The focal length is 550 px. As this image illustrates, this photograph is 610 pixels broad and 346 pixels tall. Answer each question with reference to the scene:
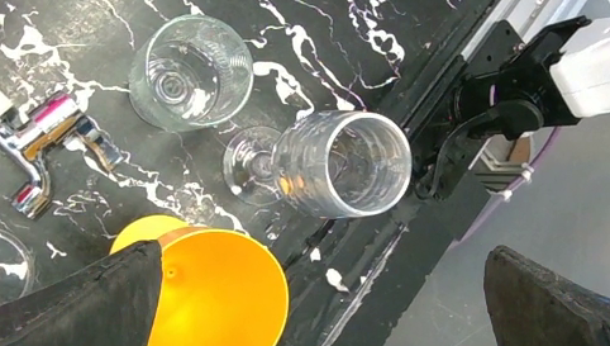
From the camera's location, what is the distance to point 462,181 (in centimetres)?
56.2

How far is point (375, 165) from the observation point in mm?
332

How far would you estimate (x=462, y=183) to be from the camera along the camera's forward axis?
1.844 ft

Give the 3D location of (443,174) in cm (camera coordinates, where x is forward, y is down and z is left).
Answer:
(53.6, 0.1, -13.7)

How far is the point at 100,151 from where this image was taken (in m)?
0.417

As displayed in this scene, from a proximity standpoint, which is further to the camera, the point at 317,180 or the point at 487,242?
the point at 487,242

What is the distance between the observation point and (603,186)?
0.657 m

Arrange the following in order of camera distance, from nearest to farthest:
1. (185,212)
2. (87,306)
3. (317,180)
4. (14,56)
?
(87,306)
(317,180)
(14,56)
(185,212)

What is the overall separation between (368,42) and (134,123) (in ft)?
0.745

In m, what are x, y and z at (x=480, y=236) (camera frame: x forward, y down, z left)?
(0.587, 0.069, -0.192)

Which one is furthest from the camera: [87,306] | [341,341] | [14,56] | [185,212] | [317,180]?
[341,341]

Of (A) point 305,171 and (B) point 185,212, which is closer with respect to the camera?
(A) point 305,171

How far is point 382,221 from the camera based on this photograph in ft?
1.725

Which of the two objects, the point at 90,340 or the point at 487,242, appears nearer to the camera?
the point at 90,340

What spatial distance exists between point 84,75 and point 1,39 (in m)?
0.057

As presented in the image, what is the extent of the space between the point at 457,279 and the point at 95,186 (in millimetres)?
361

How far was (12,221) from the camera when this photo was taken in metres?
0.395

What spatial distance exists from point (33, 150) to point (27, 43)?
0.261 feet

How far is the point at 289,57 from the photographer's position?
0.483 metres

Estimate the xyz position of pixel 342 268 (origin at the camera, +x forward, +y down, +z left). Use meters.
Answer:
(0.508, 0.089, -0.035)

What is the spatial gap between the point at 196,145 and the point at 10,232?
0.486 ft

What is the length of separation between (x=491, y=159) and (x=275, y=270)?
0.353 metres

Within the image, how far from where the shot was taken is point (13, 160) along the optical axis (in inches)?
15.19
